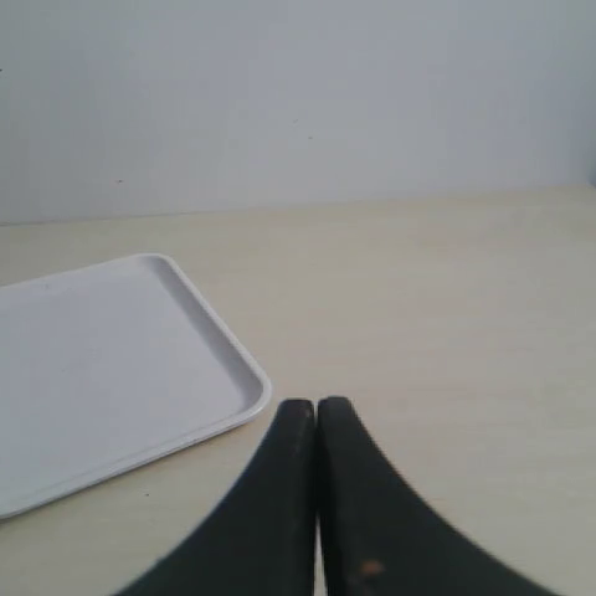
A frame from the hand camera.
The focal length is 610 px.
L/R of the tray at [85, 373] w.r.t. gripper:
left
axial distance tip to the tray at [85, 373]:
11.7 inches
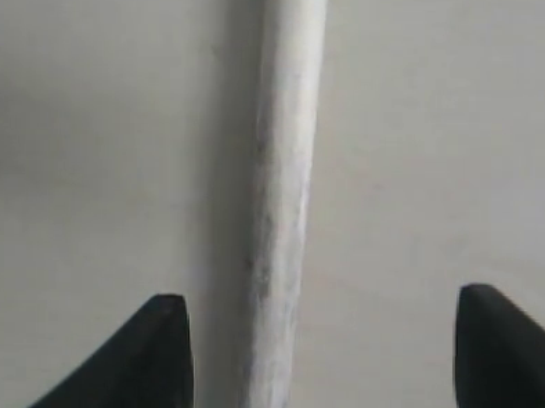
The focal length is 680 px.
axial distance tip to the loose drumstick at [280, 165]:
2.3 inches
